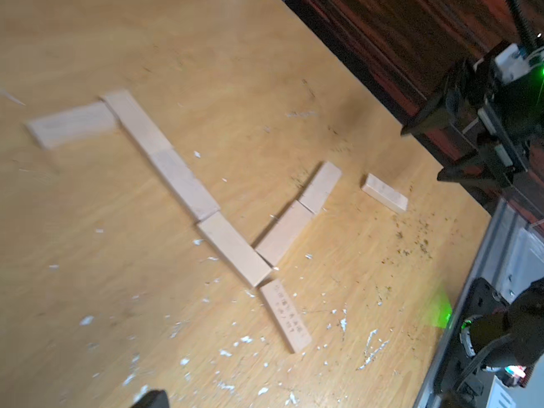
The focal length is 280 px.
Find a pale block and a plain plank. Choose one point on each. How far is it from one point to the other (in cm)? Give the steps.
Pale block: at (216, 227), depth ~ 31.1 cm
Plain plank: at (280, 237), depth ~ 33.8 cm
Gap in the image plane ~ 7.0 cm
Depth gap = 33.8 - 31.1 = 2.7 cm
Distance = sqrt(gap in the image plane**2 + depth gap**2) = sqrt(7.0**2 + 2.7**2) = 7.5 cm
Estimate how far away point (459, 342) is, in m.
0.383
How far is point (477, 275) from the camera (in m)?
0.458
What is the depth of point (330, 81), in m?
0.506
